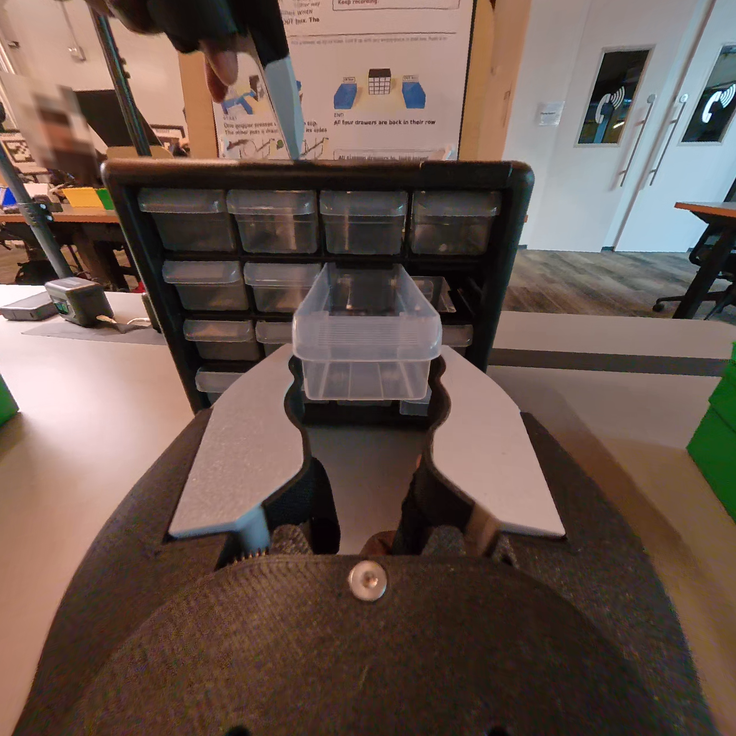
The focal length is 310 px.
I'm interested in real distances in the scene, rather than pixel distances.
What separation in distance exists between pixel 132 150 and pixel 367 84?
5.855 feet

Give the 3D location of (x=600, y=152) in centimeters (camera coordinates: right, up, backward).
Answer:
(270.0, 250.4, -359.2)

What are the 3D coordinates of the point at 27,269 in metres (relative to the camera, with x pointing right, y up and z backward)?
(-2.170, 0.627, -1.968)

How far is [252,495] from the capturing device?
67 millimetres

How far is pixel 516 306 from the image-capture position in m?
2.492

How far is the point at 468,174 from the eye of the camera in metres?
0.181

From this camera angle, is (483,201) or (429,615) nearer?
(429,615)

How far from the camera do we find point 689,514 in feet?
0.738

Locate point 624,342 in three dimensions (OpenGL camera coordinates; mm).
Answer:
(378, 38, -456)

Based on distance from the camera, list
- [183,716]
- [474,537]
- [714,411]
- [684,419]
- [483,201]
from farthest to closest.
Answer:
[684,419]
[714,411]
[483,201]
[474,537]
[183,716]

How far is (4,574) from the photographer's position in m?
0.188

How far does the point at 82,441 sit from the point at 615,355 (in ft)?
2.038

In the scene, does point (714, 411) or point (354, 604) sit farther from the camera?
point (714, 411)

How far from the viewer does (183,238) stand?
0.721 feet

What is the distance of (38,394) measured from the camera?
340mm

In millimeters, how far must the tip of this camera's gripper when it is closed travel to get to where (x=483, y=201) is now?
130

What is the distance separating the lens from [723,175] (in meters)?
3.598

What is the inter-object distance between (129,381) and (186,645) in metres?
0.407

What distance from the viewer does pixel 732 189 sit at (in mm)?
2088

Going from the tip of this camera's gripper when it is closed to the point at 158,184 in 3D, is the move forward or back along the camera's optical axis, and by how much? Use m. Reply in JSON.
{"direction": "forward", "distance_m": 0.049}

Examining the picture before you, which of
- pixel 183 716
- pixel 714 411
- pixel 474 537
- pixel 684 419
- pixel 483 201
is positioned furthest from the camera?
pixel 684 419

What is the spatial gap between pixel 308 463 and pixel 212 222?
0.678ft

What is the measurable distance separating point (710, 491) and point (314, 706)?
347mm

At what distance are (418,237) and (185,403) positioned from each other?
11.29 inches

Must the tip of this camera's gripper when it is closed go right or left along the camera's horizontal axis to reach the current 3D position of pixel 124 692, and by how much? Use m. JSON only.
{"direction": "left", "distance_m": 0.031}

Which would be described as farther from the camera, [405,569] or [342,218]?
[342,218]

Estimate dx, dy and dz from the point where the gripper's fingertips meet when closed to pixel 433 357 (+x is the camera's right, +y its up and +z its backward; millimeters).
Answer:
(24, -4, 34)
